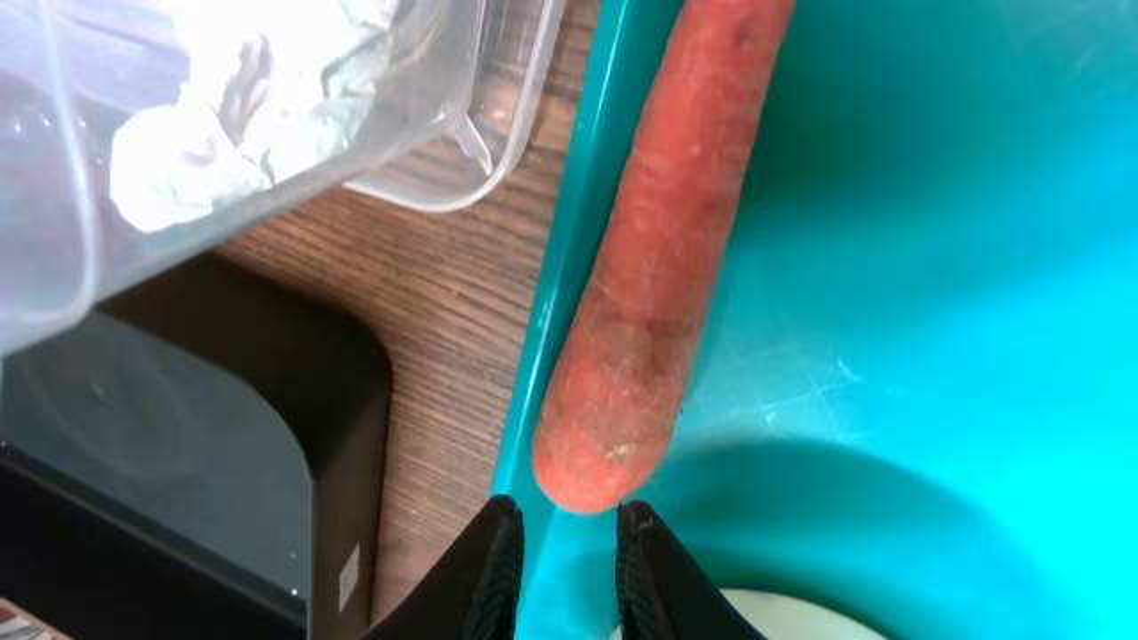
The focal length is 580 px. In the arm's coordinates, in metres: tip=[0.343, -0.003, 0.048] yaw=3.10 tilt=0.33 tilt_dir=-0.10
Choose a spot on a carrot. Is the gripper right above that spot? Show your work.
Carrot: pixel (649, 267)
Where the gripper would land: (603, 446)
Gap right in the picture ~ 0.006 m
Gap up in the picture ~ 0.037 m
Picture right, in the arm's axes = (cos(yaw), sin(yaw)) = (cos(3.10), sin(3.10)) = (-0.999, 0.042)
Picture up, in the arm's axes = (-sin(yaw), cos(yaw)) = (-0.042, -0.999)
Move = gap right * picture right + gap up * picture up = 0.006 * (-0.999, 0.042) + 0.037 * (-0.042, -0.999) = (-0.008, -0.037) m
Target = tip + move = (0.343, -0.003) + (-0.008, -0.037) = (0.335, -0.040) m
Length of the move = sqrt((-0.008)**2 + (-0.037)**2) = 0.038 m
Lined up (within 0.02 m)? 0.038 >= 0.02, so no
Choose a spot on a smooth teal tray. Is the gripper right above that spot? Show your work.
Smooth teal tray: pixel (925, 320)
Where the gripper would land: (603, 446)
Gap right in the picture ~ 0.057 m
Gap up in the picture ~ 0.025 m
Picture right, in the arm's axes = (cos(yaw), sin(yaw)) = (cos(3.10), sin(3.10)) = (-0.999, 0.042)
Picture up, in the arm's axes = (-sin(yaw), cos(yaw)) = (-0.042, -0.999)
Move = gap right * picture right + gap up * picture up = 0.057 * (-0.999, 0.042) + 0.025 * (-0.042, -0.999) = (-0.058, -0.023) m
Target = tip + move = (0.343, -0.003) + (-0.058, -0.023) = (0.285, -0.026) m
Length of the move = sqrt((-0.058)**2 + (-0.023)**2) = 0.062 m
Lined up (within 0.02 m)? 0.062 >= 0.02, so no
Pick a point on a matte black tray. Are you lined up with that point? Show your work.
Matte black tray: pixel (180, 447)
Where the gripper would land: (603, 446)
Gap right in the picture ~ -0.175 m
Gap up in the picture ~ -0.067 m
Picture right, in the arm's axes = (cos(yaw), sin(yaw)) = (cos(3.10), sin(3.10)) = (-0.999, 0.042)
Picture up, in the arm's axes = (-sin(yaw), cos(yaw)) = (-0.042, -0.999)
Move = gap right * picture right + gap up * picture up = -0.175 * (-0.999, 0.042) + (-0.067) * (-0.042, -0.999) = (0.178, 0.060) m
Target = tip + move = (0.343, -0.003) + (0.178, 0.060) = (0.521, 0.057) m
Length of the move = sqrt(0.178**2 + 0.060**2) = 0.188 m
Lined up (within 0.02 m)? 0.188 >= 0.02, so no
